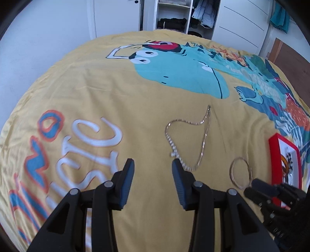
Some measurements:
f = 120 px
**camera to the bedspread @ (96,93) distance pls
Use cm.**
25.5

**Distance from the bedspread @ (96,93) to point (157,227), in cm?**
29.8

**Straight-line distance, point (162,167) to point (205,36), in cm?**
179.4

